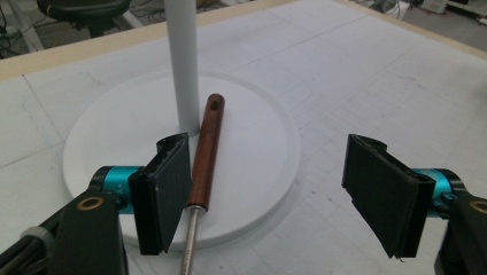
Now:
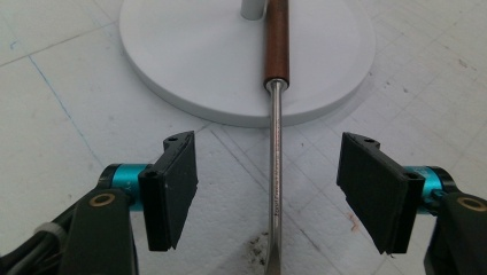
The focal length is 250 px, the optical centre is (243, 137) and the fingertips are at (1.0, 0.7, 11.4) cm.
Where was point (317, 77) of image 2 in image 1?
[241, 194]
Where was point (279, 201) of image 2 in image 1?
out of view
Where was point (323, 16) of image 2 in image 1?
[256, 129]
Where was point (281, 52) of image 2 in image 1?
[204, 176]
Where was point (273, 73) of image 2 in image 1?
[192, 200]
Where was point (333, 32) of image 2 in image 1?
[263, 145]
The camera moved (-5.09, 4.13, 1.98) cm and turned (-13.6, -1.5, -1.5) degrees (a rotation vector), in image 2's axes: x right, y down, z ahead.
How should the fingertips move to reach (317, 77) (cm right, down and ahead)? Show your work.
Match in image 1: (241, 194)
Lens distortion: small
With the camera's turn undone = (241, 194) rotated by (13.6, 1.5, 1.5) degrees = (247, 134)
Disparity in x = 247 - 317 = -70 px
Pixels from centre = 247 - 243 = 4 px
Depth = (focal length * move right - pixels from centre * move ahead) / disparity = (250 * (-5.09) - 4 * 1.98) / (-70) = (-1272.5 - 7.92) / (-70) = -1280.42 / (-70) = 18.3 cm
Right of the camera = (x - centre x) * depth / focal length = (317 - 243) * 18.3 / 250 = 5.4 cm
Down from the camera = (y - centre y) * depth / focal length = (77 - 137) * 18.3 / 250 = -4.4 cm
From the fingertips = (right, down, depth) - fingertips = (5.4, -4.4, 18.3) - (1.0, 0.7, 11.4) = (4.4, -5.1, 6.9) cm
Between the fingers? no
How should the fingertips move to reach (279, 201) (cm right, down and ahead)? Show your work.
Match in image 1: out of view, so can't triangulate
Depth by eye: about 13.6 cm
Right of the camera = (x - centre x) * depth / focal length = (279 - 243) * 13.6 / 250 = 2.0 cm
Down from the camera = (y - centre y) * depth / focal length = (201 - 137) * 13.6 / 250 = 3.5 cm
From the fingertips = (right, down, depth) - fingertips = (2.0, 3.5, 13.6) - (1.0, 0.7, 11.4) = (1.0, 2.8, 2.2) cm
Between the fingers? no
